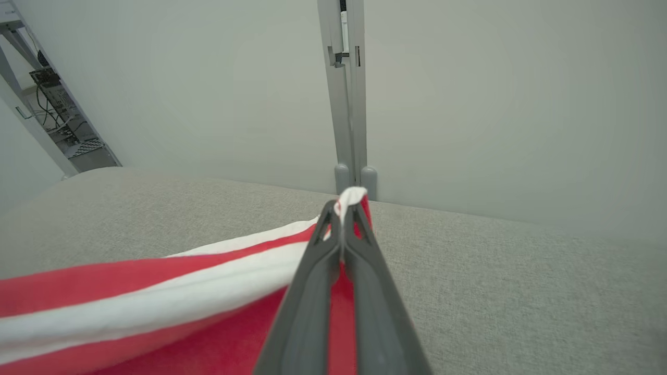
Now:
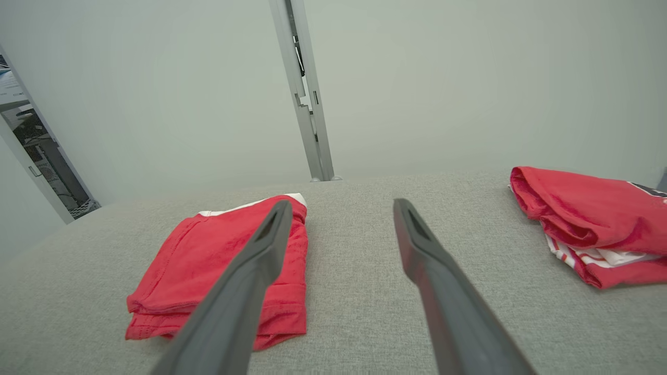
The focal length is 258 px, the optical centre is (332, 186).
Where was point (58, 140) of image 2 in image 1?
[58, 73]
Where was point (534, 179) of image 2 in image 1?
out of view
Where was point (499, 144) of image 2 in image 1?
[622, 166]
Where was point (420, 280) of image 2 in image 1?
on the gripper
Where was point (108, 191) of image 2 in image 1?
[115, 136]
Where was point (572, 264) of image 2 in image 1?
out of view
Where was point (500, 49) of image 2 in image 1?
out of view
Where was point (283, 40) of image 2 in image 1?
out of view
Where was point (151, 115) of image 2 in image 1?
[148, 55]
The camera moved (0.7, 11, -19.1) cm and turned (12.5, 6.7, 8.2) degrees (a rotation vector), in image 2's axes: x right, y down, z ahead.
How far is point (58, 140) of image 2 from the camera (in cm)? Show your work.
Match in image 1: (58, 73)
Lens distortion: too large to triangulate
Estimated depth ≈ 93.6 cm
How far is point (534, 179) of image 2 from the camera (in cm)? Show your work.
Match in image 1: out of view, so can't triangulate
Estimated depth ≈ 32.2 cm
